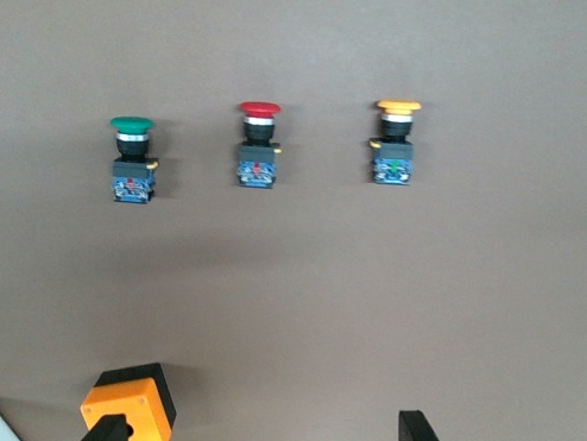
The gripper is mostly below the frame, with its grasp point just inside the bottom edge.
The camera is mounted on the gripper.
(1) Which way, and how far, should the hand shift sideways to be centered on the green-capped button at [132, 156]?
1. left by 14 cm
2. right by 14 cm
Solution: 1
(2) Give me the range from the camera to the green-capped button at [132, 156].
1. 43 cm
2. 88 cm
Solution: 1
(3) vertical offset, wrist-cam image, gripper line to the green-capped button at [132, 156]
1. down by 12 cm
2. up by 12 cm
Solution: 2
